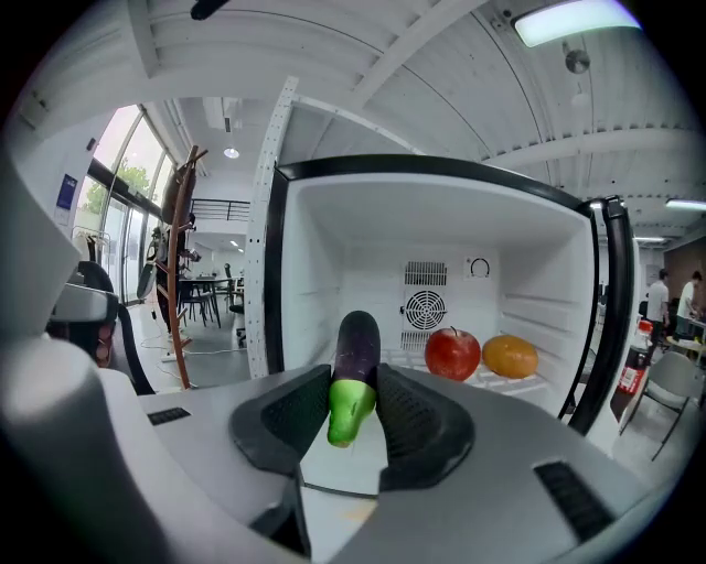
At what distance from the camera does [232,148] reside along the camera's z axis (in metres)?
3.459

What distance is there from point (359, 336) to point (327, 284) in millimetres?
143

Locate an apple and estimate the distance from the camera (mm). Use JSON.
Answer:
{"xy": [455, 354], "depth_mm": 189}

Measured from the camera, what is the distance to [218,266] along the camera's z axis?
16.072 feet

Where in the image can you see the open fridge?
[530,253]

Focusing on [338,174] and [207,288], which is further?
[207,288]

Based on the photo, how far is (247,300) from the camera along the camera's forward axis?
442 millimetres

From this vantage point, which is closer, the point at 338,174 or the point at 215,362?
the point at 338,174

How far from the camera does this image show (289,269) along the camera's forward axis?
0.491 ft

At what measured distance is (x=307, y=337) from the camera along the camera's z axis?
7.36 inches

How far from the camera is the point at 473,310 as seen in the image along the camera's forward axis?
309 millimetres

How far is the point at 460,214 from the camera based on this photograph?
0.174 m

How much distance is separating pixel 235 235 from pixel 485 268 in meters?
6.908

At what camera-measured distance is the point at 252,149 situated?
3.715 m

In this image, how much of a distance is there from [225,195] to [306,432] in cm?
722.5

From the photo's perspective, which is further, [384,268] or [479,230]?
[384,268]

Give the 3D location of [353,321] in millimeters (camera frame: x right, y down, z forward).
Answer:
(0, 31, 130)

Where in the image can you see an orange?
(510, 356)

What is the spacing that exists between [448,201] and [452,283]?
219 millimetres

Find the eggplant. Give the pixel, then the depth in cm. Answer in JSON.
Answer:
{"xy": [356, 345], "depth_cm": 11.5}

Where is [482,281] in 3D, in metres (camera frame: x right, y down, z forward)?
(0.276, -0.002, 0.307)
